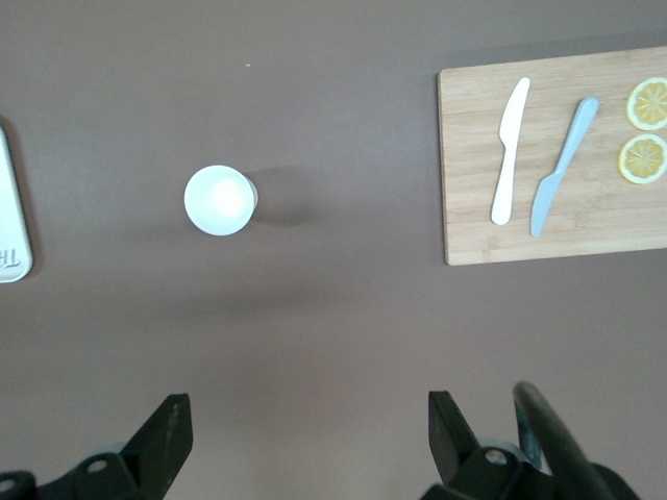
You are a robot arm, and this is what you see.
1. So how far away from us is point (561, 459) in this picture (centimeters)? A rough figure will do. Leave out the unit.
9
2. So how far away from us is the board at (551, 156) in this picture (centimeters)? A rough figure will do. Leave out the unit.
49
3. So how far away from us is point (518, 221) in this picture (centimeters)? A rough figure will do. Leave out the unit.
51
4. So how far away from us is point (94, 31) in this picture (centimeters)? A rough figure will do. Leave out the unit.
49
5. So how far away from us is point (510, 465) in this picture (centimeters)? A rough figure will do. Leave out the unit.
10
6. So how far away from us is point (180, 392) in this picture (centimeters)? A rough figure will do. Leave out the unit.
58
